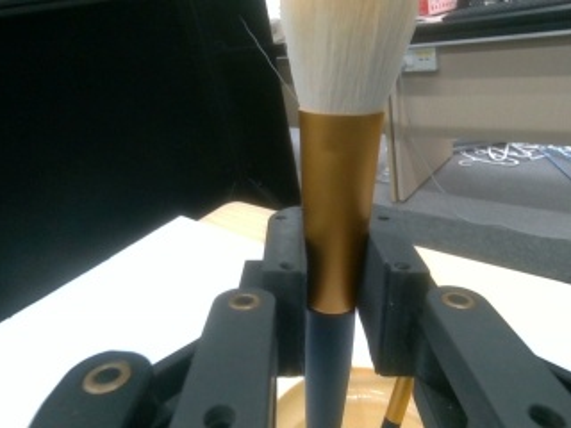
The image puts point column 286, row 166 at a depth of 139 cm.
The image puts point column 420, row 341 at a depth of 7 cm.
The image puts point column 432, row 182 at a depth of 201 cm.
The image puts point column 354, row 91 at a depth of 7 cm.
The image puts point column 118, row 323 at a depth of 40 cm.
